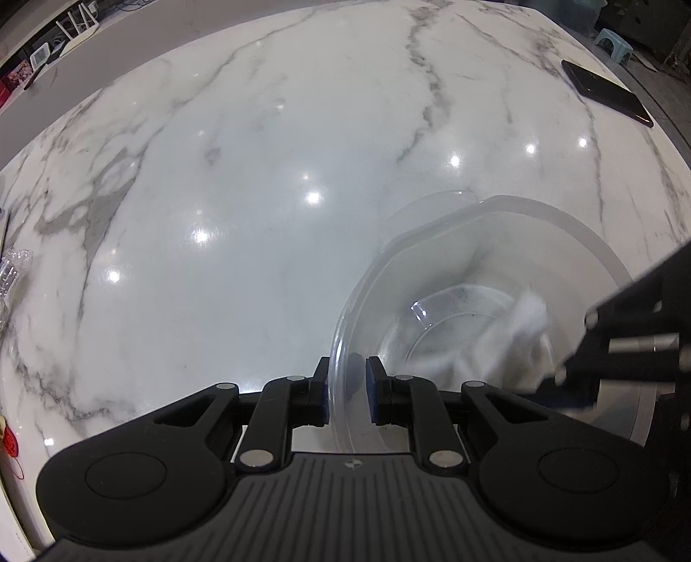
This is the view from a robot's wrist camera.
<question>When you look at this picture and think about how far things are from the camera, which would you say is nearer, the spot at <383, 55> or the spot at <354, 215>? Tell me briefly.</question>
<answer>The spot at <354, 215>.</answer>
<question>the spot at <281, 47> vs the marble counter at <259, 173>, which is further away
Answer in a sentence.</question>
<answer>The spot at <281, 47> is farther.</answer>
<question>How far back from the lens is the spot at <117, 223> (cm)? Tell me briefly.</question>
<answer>21.8cm from the camera.</answer>
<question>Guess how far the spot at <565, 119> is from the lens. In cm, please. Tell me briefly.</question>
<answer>Roughly 25.8cm from the viewpoint.</answer>
